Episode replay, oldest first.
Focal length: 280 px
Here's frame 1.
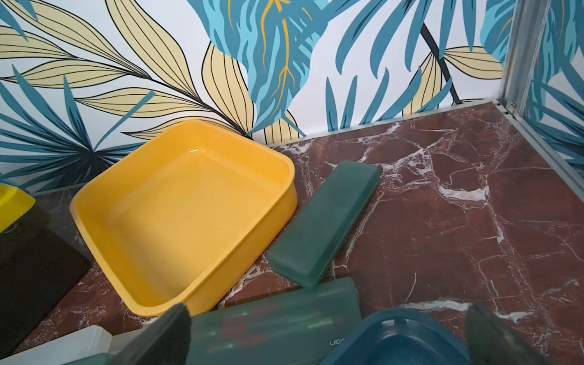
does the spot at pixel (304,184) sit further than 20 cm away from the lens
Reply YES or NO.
YES
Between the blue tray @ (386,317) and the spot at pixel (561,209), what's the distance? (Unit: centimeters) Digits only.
27.5
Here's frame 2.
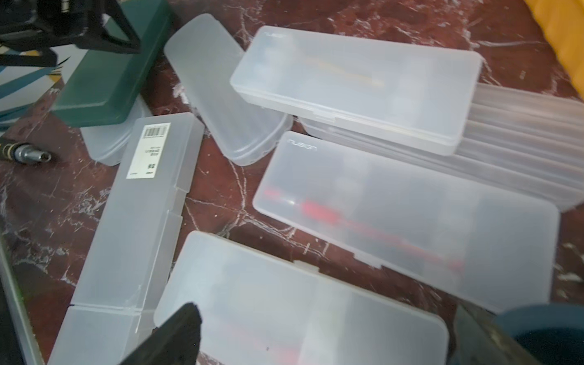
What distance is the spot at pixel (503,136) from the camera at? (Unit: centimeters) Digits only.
17.9
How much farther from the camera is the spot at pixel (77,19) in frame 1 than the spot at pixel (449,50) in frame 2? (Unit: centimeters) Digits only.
31.0
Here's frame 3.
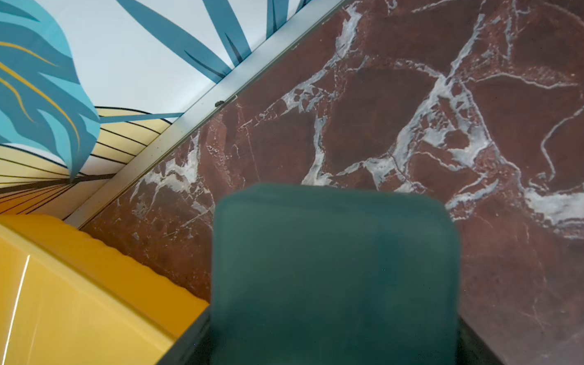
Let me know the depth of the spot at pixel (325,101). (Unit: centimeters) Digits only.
20.8
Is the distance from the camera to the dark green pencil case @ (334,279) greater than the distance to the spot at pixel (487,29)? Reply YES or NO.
NO
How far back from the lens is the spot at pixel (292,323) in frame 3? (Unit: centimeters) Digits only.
7.5
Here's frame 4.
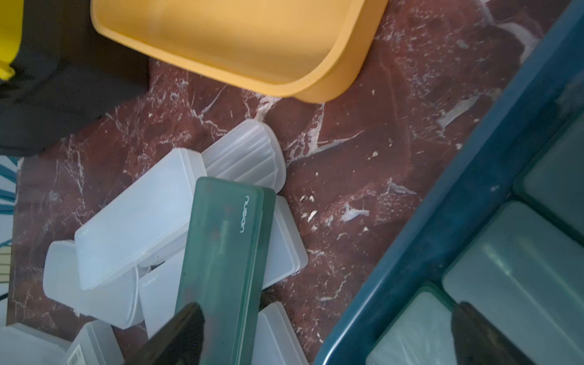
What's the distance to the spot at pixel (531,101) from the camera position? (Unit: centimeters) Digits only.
13.3
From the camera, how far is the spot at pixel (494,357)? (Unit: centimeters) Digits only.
6.9
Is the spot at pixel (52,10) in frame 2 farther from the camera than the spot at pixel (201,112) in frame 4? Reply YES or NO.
NO
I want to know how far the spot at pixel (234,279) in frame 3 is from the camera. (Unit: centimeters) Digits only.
7.9
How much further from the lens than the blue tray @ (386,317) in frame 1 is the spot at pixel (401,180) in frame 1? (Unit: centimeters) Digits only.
18.2
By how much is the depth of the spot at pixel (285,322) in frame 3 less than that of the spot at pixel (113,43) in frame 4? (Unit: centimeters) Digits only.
28.5
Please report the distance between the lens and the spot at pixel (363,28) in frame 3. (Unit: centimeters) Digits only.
19.6
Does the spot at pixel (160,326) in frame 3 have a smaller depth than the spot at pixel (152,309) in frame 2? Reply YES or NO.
YES
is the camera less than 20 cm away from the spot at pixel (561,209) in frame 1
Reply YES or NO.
NO
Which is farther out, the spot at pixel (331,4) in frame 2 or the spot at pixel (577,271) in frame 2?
spot at pixel (331,4) in frame 2
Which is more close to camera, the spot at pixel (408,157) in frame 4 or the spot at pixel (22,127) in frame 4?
spot at pixel (408,157) in frame 4
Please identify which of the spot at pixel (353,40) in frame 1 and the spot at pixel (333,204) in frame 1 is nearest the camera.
spot at pixel (333,204) in frame 1
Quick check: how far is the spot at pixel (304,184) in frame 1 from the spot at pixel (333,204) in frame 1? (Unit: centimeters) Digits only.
11.1
